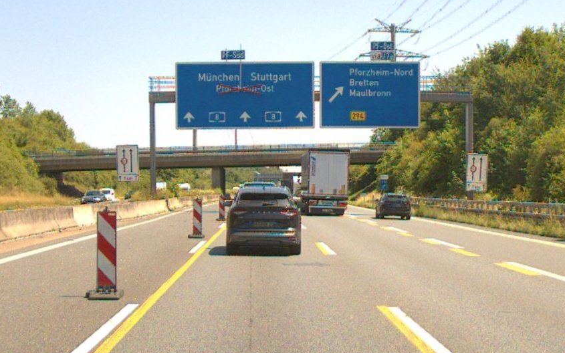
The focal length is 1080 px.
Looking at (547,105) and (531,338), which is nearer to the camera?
(531,338)

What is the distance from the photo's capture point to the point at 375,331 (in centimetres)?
1182

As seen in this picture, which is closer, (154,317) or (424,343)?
(424,343)

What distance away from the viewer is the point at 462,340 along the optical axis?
1123cm

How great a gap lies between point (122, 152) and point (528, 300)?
47828mm

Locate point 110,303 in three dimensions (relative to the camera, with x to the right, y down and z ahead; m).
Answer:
(-2.41, 1.70, 15.15)

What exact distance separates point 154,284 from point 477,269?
7.14 m

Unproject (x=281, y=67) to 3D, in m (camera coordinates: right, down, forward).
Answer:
(-0.11, -6.97, 72.57)

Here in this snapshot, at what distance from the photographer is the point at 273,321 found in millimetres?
12667

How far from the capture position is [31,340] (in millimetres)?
10905

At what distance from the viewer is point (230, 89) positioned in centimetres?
7237

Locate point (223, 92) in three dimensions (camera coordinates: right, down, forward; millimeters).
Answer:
(-3908, -5321, 72182)

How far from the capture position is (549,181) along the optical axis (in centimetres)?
5593

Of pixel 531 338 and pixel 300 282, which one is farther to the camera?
pixel 300 282

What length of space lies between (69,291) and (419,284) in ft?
19.3

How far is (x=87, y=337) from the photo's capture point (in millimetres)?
11152

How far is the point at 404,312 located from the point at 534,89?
6716 cm

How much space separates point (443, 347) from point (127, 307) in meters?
4.99

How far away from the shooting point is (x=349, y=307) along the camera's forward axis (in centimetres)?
1420

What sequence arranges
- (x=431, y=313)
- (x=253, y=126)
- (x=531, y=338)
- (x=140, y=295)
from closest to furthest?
(x=531, y=338) → (x=431, y=313) → (x=140, y=295) → (x=253, y=126)

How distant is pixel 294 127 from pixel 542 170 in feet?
68.3

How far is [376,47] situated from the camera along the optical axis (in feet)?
239

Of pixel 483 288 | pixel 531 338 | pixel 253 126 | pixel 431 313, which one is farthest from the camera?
pixel 253 126
